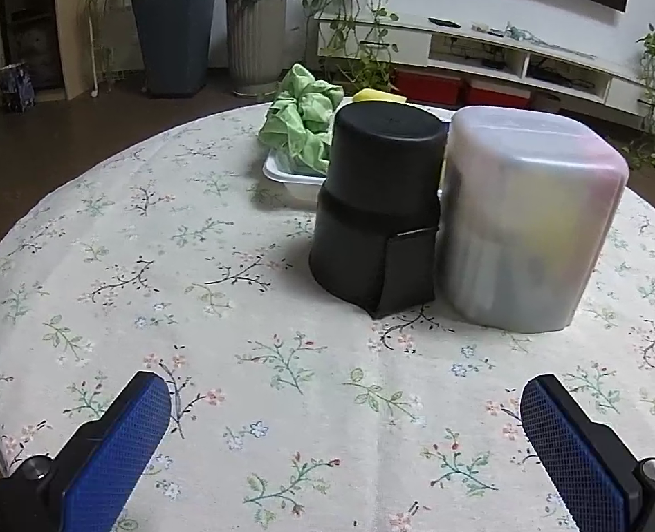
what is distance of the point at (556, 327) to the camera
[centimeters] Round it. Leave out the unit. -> 27
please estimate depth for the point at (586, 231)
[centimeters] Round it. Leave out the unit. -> 22
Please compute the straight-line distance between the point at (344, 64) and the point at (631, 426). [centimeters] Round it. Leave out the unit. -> 187
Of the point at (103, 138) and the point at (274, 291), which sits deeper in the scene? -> point at (103, 138)
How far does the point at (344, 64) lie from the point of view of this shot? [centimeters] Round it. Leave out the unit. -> 178
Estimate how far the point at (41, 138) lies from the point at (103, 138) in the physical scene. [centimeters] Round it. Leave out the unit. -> 39
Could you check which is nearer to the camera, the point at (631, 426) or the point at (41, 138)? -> point at (631, 426)
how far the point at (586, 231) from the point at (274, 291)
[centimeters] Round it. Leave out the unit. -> 20
